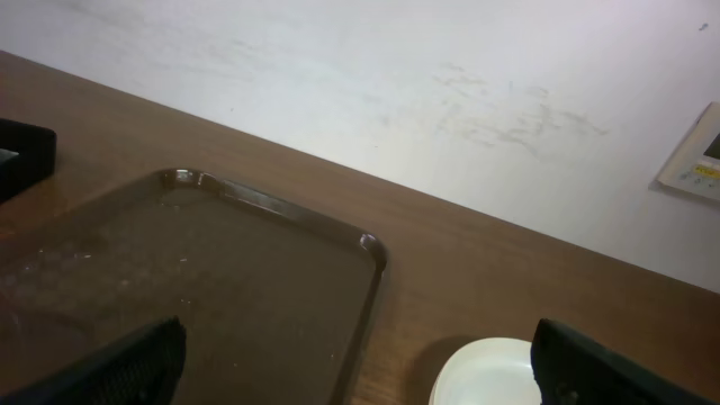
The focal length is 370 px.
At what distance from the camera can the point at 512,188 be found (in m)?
0.592

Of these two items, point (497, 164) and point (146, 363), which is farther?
point (497, 164)

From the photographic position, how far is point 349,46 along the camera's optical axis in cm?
56.2

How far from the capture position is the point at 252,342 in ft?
0.945

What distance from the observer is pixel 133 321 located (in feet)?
0.910

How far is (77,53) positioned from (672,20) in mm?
949

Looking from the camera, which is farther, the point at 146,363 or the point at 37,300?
the point at 37,300

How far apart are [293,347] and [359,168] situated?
393mm

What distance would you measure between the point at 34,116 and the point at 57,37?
0.852 ft

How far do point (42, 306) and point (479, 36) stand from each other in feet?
1.868

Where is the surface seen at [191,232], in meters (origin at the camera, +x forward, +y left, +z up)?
(0.383, 0.174, -0.033)

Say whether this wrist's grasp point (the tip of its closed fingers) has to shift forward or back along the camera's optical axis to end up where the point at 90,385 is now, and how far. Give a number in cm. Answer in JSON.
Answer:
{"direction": "back", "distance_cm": 3.1}

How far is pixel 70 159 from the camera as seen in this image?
44.5cm

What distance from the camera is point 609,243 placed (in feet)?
1.938

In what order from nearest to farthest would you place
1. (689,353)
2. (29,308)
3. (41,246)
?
(29,308) → (41,246) → (689,353)

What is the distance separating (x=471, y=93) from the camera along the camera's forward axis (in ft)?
1.796

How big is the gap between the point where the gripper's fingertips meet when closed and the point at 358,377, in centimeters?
21.7

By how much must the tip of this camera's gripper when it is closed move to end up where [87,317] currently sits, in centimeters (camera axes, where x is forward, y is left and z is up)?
(17.5, 20.1, -5.2)

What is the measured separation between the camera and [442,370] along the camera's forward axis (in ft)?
0.950

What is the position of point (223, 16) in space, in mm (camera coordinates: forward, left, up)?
(587, 216, 299)

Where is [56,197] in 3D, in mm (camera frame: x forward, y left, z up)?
(377, 313, 4)

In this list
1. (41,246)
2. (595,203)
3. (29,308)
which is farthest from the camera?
(595,203)

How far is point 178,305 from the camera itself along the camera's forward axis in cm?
30.0

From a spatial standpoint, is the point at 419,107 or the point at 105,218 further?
the point at 419,107

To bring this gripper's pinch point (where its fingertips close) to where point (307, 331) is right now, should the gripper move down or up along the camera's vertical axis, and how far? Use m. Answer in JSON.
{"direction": "down", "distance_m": 0.077}

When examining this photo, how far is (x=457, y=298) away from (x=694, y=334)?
33.1 centimetres

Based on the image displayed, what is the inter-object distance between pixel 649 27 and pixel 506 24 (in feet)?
0.574
